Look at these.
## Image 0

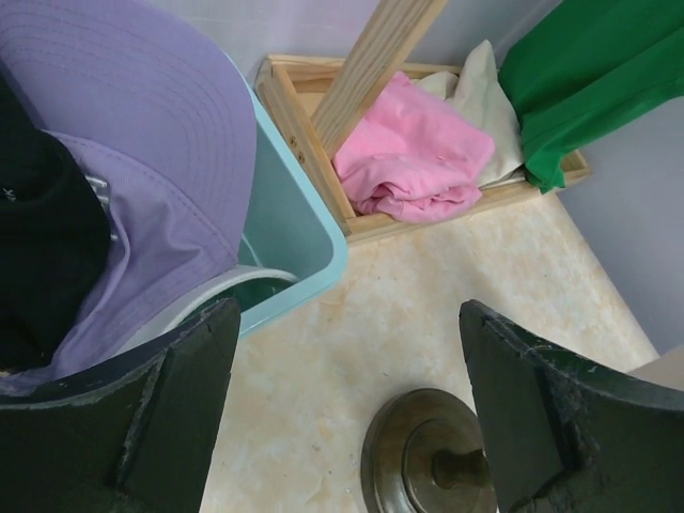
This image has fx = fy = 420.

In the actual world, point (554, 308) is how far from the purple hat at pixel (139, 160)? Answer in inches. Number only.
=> 23.4
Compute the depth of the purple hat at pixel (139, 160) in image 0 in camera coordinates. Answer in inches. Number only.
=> 8.5
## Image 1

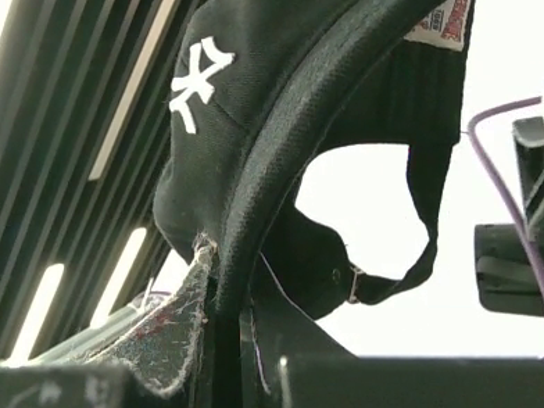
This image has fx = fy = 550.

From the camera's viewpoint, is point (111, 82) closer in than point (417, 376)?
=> no
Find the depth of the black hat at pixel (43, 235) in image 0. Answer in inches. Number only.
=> 7.7
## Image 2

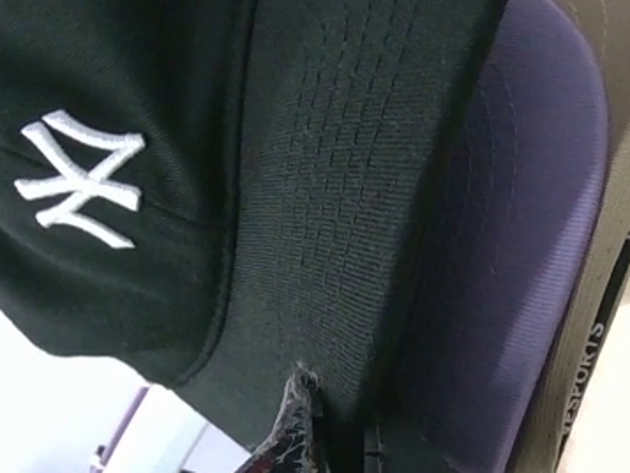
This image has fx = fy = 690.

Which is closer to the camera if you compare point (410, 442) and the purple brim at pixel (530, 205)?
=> point (410, 442)
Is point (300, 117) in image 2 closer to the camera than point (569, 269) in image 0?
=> yes
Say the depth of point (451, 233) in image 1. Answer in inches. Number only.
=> 29.8
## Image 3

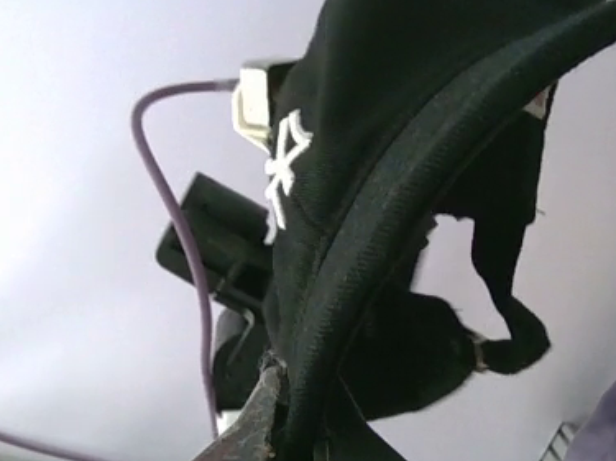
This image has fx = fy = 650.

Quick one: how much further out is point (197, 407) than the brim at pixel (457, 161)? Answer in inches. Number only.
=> 29.9
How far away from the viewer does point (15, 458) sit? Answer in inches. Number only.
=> 34.0
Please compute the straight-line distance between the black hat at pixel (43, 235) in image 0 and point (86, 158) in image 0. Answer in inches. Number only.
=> 1.7
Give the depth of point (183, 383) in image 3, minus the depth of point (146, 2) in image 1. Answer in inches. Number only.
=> -59.2
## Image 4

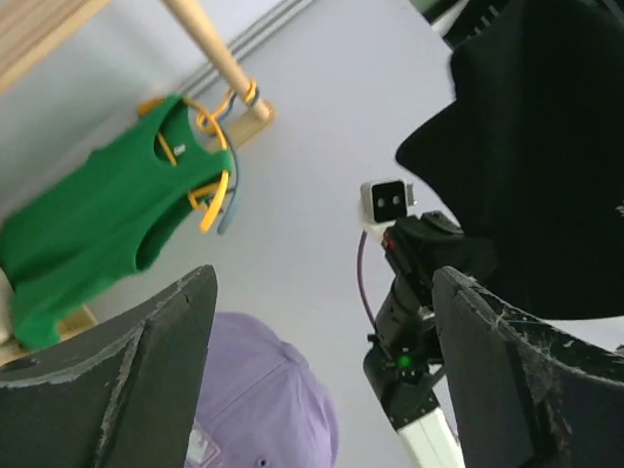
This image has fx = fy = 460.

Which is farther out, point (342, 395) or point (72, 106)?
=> point (342, 395)
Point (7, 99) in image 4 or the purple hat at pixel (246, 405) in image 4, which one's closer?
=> purple hat at pixel (246, 405) in image 4
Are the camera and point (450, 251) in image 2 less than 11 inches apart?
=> yes
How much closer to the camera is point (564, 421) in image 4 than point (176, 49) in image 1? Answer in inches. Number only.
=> 103.7
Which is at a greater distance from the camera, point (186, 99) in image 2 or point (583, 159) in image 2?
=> point (186, 99) in image 2
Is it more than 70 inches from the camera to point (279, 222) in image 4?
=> no
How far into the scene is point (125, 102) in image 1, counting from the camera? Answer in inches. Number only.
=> 100.4
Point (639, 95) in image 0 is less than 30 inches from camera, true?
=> yes
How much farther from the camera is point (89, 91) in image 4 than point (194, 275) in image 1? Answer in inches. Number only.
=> 23.4
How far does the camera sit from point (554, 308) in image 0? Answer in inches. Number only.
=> 24.4
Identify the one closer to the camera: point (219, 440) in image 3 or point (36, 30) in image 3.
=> point (219, 440) in image 3
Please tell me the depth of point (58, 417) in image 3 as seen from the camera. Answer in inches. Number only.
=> 33.6
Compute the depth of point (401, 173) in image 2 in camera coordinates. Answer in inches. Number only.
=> 4.7
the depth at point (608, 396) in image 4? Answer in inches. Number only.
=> 2.2
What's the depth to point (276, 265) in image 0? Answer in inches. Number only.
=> 13.9
